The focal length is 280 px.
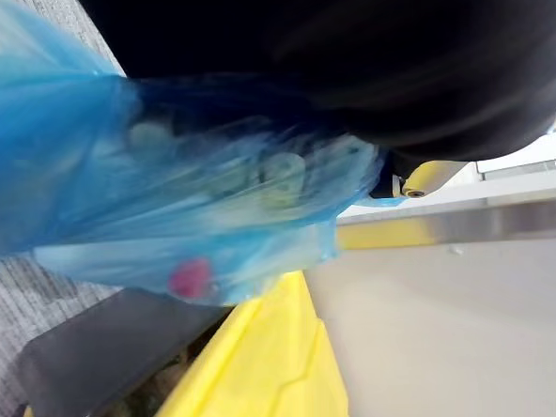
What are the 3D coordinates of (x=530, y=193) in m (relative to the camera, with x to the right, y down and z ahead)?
(0.203, -0.012, 0.220)

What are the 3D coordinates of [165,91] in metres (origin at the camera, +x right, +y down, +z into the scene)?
(-0.031, -0.032, 0.079)

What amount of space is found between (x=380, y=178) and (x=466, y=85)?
4.6 centimetres

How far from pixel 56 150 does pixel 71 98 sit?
16mm

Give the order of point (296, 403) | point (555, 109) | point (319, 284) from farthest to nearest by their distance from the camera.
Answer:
1. point (319, 284)
2. point (296, 403)
3. point (555, 109)

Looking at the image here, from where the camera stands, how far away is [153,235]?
0.098m

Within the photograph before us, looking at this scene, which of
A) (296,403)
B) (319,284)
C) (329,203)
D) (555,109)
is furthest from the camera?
(319,284)

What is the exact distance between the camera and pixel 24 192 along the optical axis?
3.42 inches

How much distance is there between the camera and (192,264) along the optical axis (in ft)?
0.376

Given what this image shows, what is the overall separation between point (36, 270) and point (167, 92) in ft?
1.764

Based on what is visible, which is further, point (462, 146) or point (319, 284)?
point (319, 284)

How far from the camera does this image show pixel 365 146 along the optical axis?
86 millimetres

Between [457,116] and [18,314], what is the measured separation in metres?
0.607

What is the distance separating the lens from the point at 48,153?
83mm

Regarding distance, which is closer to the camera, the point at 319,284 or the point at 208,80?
the point at 208,80

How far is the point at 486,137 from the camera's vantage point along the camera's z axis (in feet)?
0.200

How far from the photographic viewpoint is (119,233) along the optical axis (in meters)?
0.093

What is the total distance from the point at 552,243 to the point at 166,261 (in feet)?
0.923

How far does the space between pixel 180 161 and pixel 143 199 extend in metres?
0.018

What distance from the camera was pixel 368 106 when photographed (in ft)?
0.206

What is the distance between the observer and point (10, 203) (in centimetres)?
10.5

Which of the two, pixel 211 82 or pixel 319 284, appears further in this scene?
pixel 319 284

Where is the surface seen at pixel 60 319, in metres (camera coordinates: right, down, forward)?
(-0.360, 0.185, 0.479)
